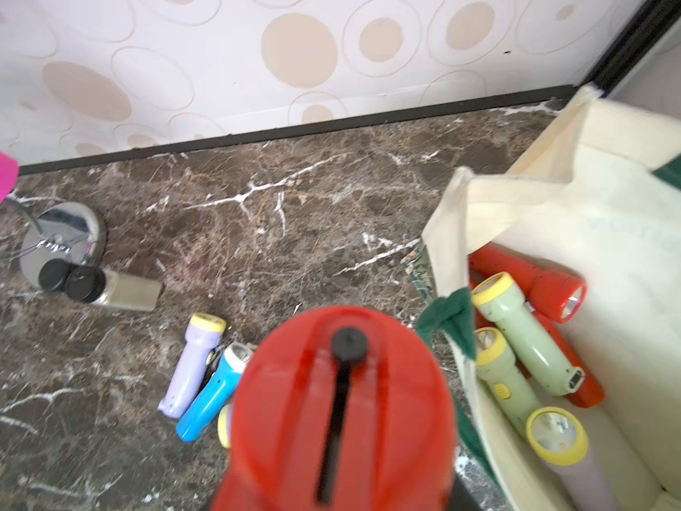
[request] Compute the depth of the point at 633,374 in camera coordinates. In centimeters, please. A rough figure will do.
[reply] 27
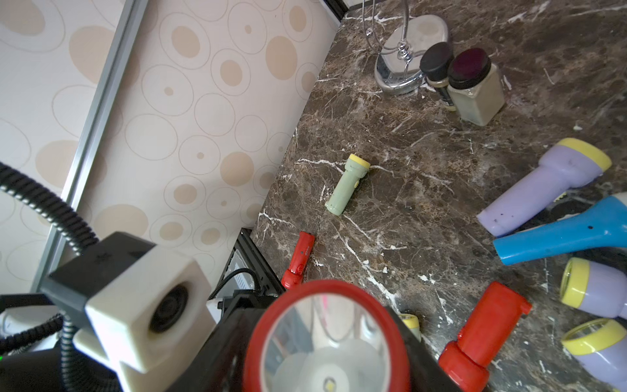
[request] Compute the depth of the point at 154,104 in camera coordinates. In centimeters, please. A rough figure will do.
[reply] 51
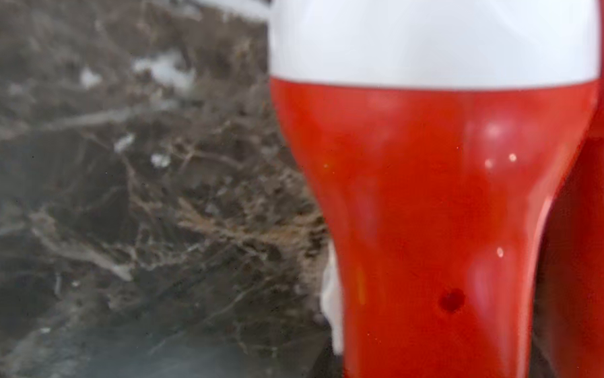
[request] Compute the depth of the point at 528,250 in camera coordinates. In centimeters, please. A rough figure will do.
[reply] 6
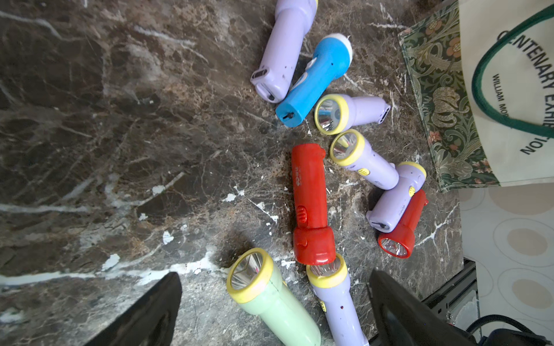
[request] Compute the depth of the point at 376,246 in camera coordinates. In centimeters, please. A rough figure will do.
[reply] 31
